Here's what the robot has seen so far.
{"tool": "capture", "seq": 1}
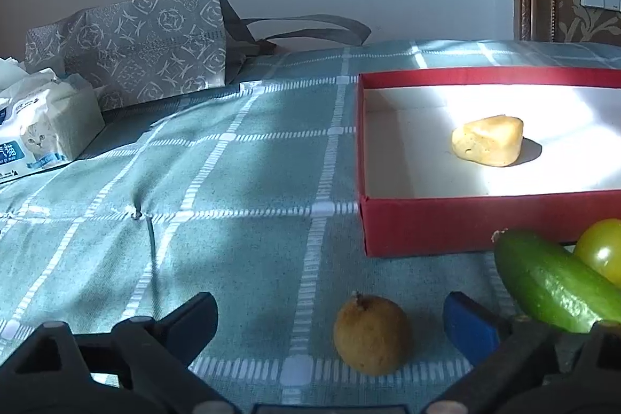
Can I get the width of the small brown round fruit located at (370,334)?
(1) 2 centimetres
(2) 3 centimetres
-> 2
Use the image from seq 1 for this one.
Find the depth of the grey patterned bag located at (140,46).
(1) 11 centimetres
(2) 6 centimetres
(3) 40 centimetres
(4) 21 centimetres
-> 3
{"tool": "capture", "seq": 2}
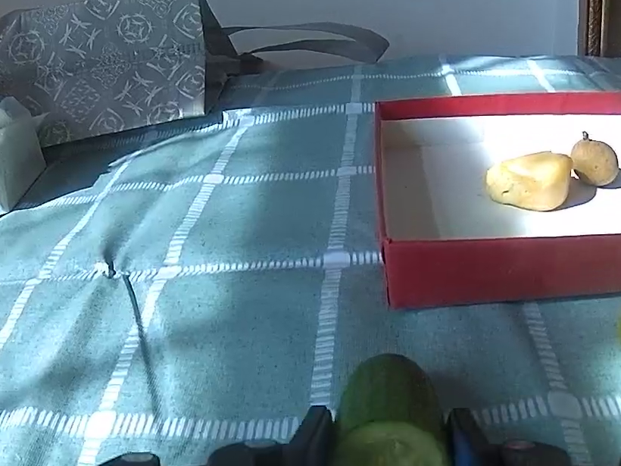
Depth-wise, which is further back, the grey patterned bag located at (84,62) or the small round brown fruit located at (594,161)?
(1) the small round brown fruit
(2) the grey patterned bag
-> 2
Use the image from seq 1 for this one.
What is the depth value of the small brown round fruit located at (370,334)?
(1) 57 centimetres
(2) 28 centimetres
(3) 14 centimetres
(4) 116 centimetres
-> 3
